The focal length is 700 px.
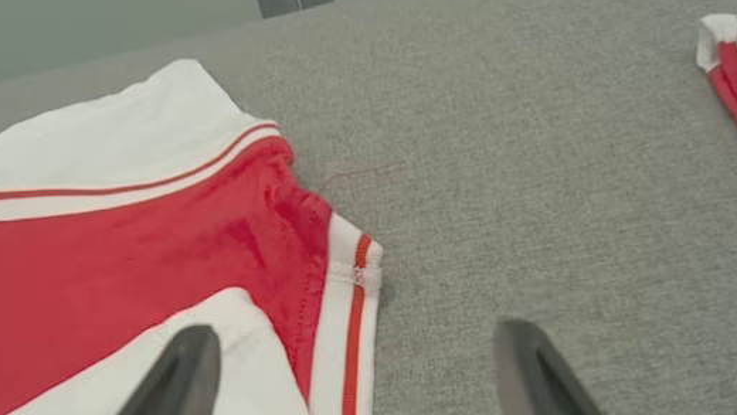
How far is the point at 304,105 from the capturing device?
30.0 cm

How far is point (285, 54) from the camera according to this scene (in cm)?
34.9

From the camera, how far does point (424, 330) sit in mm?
194

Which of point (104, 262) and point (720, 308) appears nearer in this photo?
point (720, 308)

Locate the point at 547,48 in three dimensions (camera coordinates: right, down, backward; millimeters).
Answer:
(74, -64, -300)

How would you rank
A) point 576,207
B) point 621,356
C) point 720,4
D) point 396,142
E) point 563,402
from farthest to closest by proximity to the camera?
point 720,4
point 396,142
point 576,207
point 621,356
point 563,402

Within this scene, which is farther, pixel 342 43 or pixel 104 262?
pixel 342 43

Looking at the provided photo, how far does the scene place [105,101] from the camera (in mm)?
342

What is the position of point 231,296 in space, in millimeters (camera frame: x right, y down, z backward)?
(-40, 26, -201)

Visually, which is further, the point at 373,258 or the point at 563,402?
the point at 373,258

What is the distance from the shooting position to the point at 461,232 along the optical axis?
0.22 meters

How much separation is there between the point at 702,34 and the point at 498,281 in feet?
0.46

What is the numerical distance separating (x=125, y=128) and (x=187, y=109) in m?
0.03

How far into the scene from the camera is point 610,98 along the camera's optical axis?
0.26m

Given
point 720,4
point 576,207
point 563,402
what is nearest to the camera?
point 563,402

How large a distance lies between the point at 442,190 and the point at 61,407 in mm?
137

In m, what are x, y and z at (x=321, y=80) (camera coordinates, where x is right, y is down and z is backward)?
(-0.021, -0.056, -0.317)

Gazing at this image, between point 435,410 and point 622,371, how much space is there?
0.156 feet

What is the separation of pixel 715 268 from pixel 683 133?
63 mm

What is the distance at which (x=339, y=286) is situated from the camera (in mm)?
204

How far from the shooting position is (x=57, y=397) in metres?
0.19

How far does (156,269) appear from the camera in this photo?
0.22 m

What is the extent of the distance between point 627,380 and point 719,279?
0.04 metres
